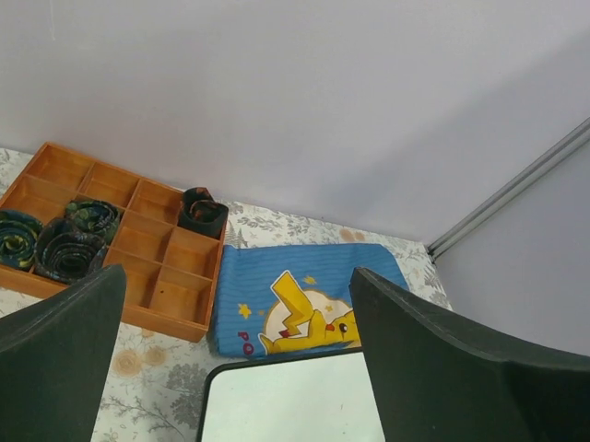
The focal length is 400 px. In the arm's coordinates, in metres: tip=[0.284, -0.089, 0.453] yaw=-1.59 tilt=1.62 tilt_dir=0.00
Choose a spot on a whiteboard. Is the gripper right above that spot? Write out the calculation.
Whiteboard: pixel (286, 405)
Spot straight below the gripper: below the image
Gap right in the image ~ 0.183 m
Gap up in the image ~ 0.070 m
Image right, in the arm's axes = (cos(yaw), sin(yaw)) = (cos(-1.59), sin(-1.59)) = (-0.019, -1.000)
Image up, in the arm's axes = (-sin(yaw), cos(yaw)) = (1.000, -0.019)
Move = gap right * image right + gap up * image up = 0.183 * (-0.019, -1.000) + 0.070 * (1.000, -0.019) = (0.067, -0.184) m
Goal = tip + move = (0.284, -0.089) + (0.067, -0.184) = (0.351, -0.273) m
Distance to move = sqrt(0.067**2 + (-0.184)**2) = 0.196 m
Lined up (within 0.02 m)? 0.196 >= 0.02, so no
